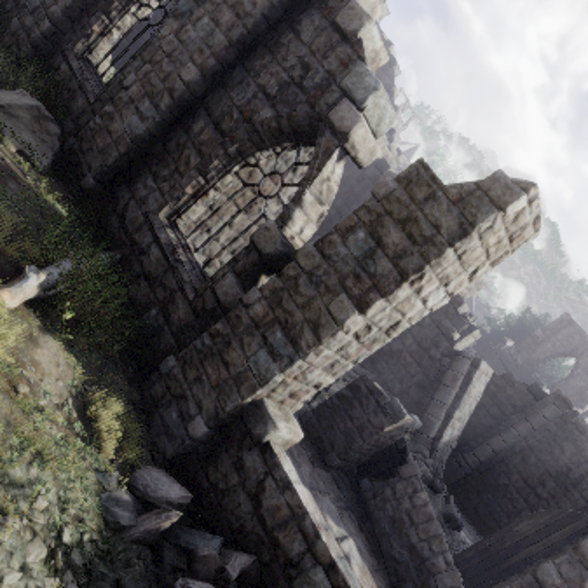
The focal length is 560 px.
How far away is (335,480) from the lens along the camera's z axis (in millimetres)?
11900

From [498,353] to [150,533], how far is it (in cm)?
3308

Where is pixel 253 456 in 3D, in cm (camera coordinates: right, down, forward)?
(-57, 229, 752)

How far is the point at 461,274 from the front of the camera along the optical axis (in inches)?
304

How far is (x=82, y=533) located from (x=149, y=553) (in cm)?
85

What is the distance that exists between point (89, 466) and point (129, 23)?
10.3m

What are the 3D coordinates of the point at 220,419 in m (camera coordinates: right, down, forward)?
(-1.04, 1.80, 7.62)

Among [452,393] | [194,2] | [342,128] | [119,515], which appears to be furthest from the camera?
[452,393]

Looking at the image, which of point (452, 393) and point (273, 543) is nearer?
point (273, 543)

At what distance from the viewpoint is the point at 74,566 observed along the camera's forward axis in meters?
5.20

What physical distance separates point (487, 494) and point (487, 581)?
8.75 metres

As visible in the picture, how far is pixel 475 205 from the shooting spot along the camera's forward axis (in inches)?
279

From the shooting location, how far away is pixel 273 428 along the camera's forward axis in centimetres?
746

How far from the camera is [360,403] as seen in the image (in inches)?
472

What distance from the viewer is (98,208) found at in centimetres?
1056

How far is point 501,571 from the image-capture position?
594 inches

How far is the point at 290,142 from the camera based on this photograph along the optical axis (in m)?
9.45

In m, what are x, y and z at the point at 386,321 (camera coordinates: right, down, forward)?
(1.24, 0.43, 7.73)

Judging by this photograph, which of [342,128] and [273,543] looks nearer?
[273,543]

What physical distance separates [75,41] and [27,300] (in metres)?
7.97

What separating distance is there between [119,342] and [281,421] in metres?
2.71

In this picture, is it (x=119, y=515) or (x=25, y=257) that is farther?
(x=25, y=257)

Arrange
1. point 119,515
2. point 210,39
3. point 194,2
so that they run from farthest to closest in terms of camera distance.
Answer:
point 194,2, point 210,39, point 119,515
